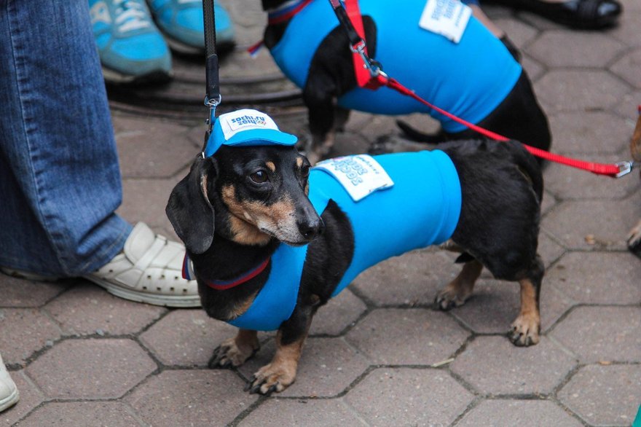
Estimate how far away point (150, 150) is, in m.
4.188
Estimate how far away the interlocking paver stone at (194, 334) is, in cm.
322.3
